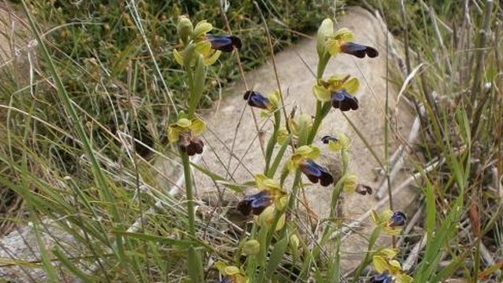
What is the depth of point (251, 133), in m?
0.596
